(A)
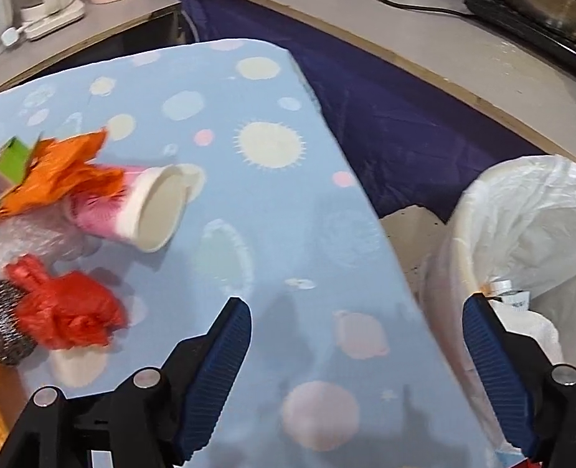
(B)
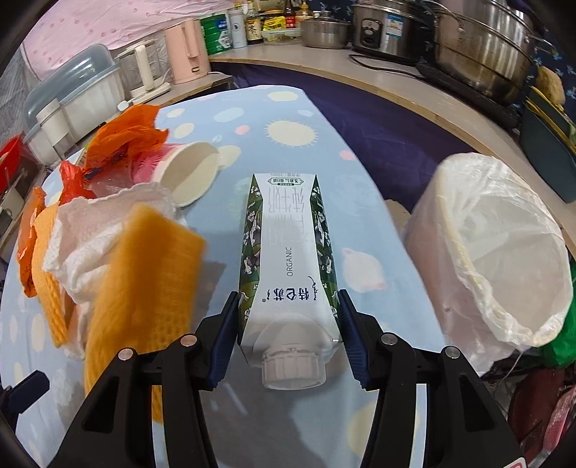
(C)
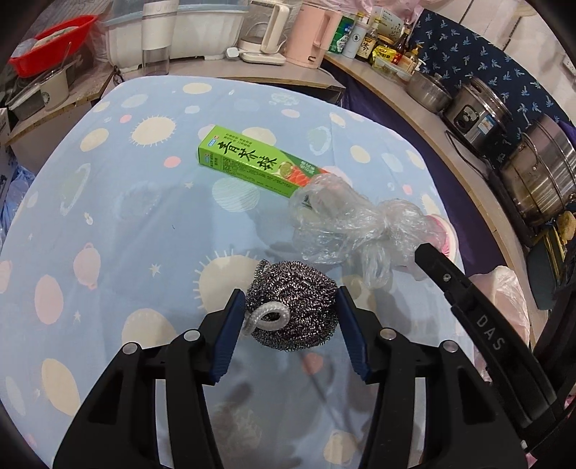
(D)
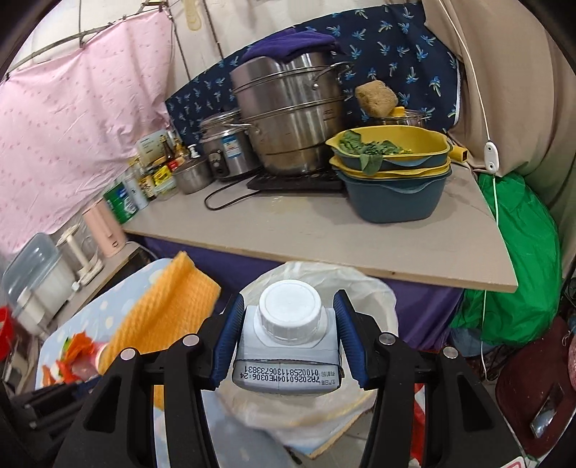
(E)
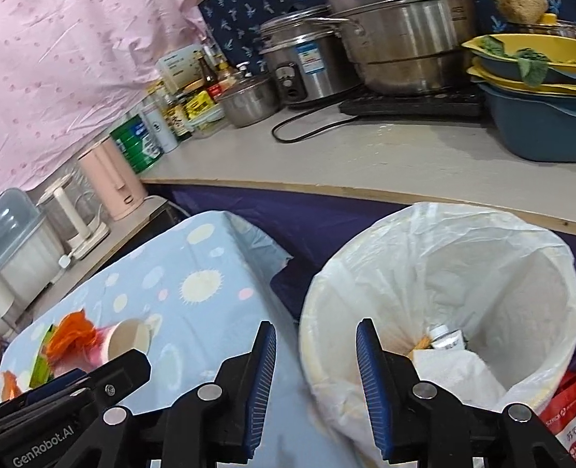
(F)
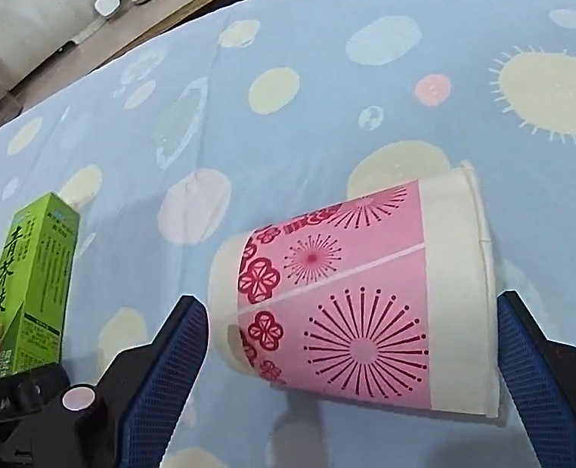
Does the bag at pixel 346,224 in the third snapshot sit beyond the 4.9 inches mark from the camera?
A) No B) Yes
B)

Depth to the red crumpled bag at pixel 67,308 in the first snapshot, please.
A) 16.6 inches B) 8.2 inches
B)

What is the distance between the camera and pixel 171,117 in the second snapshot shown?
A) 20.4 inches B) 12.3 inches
B)

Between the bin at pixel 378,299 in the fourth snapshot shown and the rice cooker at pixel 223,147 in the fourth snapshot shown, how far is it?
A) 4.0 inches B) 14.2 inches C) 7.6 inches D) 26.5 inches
D)

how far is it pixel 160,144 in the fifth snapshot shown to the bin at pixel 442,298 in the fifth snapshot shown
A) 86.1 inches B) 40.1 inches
B)

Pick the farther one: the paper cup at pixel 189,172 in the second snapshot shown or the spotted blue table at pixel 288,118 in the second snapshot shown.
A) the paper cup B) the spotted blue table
B)

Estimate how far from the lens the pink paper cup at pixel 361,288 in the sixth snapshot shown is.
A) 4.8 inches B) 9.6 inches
A)

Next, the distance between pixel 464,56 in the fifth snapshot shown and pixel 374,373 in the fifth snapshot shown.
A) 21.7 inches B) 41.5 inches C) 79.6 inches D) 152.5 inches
A)

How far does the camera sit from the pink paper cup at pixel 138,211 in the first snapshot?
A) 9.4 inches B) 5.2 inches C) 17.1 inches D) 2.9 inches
A)

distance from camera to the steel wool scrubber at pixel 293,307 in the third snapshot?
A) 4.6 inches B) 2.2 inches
A)

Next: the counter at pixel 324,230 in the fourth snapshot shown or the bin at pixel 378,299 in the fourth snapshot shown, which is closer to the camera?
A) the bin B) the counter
A)

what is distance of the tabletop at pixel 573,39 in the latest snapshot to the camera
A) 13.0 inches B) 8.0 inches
B)

